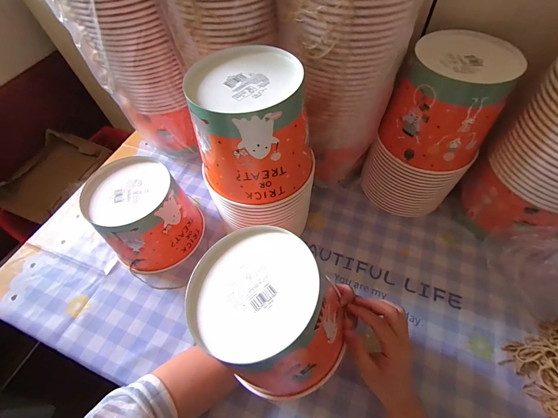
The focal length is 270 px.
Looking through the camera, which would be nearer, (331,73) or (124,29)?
(331,73)

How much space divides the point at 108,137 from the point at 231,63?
930 millimetres

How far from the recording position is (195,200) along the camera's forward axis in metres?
0.555

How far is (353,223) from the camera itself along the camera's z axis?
52.2 cm

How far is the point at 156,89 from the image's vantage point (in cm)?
47.2

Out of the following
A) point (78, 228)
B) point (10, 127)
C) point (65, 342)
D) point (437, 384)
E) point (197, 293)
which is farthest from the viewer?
point (10, 127)

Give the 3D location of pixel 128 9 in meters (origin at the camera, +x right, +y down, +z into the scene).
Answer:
(-0.209, -0.276, 0.378)

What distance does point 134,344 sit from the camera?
16.24 inches

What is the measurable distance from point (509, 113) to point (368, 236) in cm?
29.0

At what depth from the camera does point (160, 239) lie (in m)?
0.425

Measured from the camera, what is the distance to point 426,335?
1.345 feet

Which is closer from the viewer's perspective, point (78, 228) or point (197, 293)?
point (197, 293)

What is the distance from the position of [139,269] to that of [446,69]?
1.797 ft

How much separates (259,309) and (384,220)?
0.359 metres

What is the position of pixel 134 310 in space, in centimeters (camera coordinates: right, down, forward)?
(-23.2, 16.4, 43.9)

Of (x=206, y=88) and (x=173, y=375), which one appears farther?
(x=173, y=375)

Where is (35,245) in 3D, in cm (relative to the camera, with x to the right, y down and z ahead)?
(-44.3, 6.6, 49.8)

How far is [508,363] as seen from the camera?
0.385 m

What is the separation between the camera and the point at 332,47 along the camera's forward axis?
1.019ft

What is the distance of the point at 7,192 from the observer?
2.633ft

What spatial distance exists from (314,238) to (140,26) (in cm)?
42.9

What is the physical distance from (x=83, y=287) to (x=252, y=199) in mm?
348

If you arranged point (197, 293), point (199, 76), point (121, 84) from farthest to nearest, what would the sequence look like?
1. point (121, 84)
2. point (199, 76)
3. point (197, 293)
